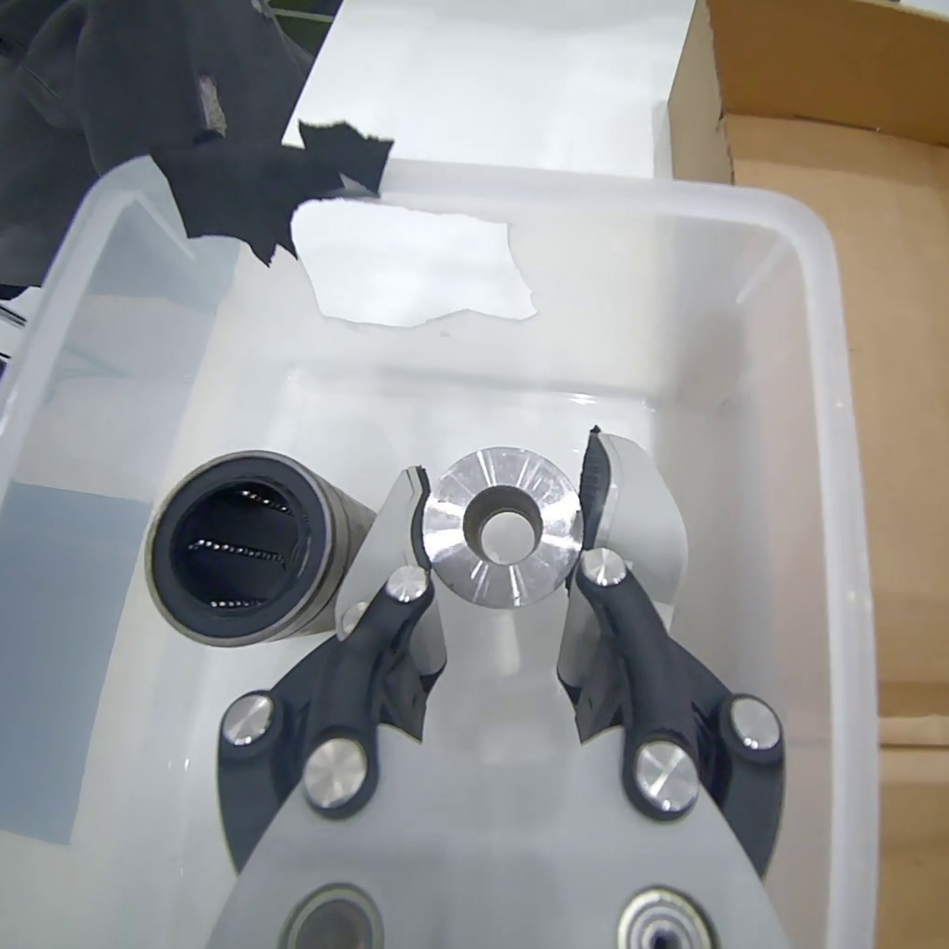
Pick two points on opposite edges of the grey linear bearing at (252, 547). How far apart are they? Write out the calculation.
Real size ≈ 5.1 cm
Endpoints: (214, 646), (287, 456)
Apparent size = √((287 − 214)² + (646 − 456)²) = 204 px
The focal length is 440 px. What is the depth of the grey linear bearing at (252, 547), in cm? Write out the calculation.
Depth = focal length × real size ÷ apparent size = 440 × 5.1 ÷ 204 = 11.0 cm
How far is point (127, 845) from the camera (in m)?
0.151
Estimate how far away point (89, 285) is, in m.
0.110
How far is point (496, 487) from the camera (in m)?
0.110
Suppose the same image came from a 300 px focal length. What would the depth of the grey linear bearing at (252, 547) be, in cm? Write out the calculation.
Depth = focal length × real size ÷ apparent size = 300 × 5.1 ÷ 204 = 7.5 cm
